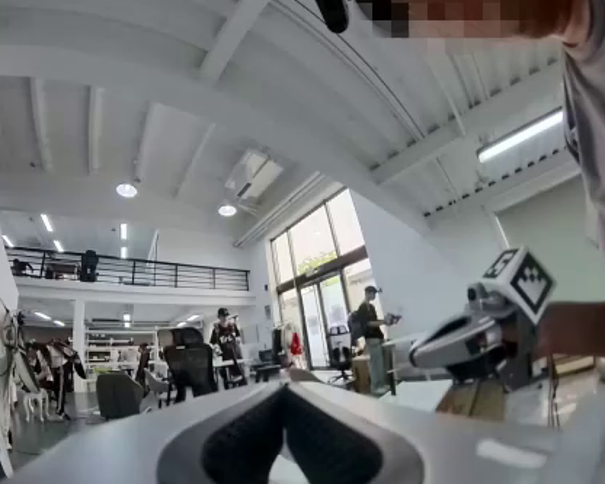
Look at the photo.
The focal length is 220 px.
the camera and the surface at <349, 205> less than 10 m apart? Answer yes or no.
Yes

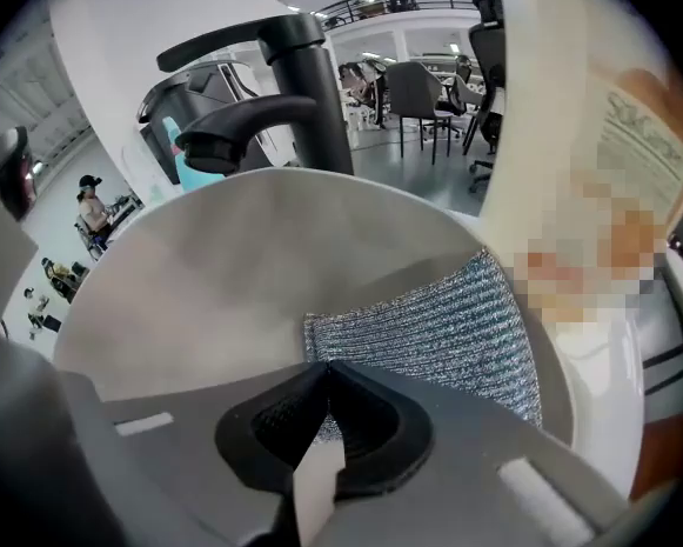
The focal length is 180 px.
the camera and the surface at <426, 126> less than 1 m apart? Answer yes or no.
No

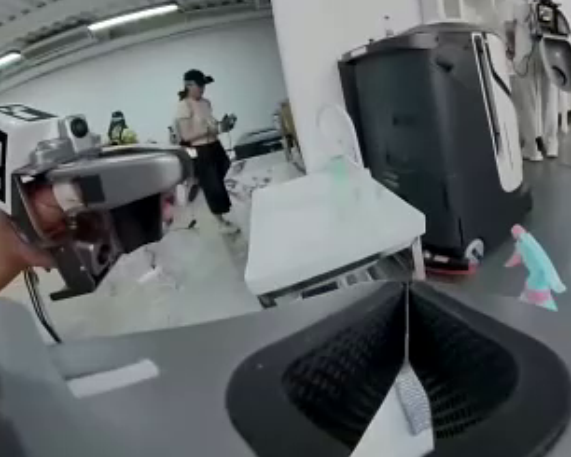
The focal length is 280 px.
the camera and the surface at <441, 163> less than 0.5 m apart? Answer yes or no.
No

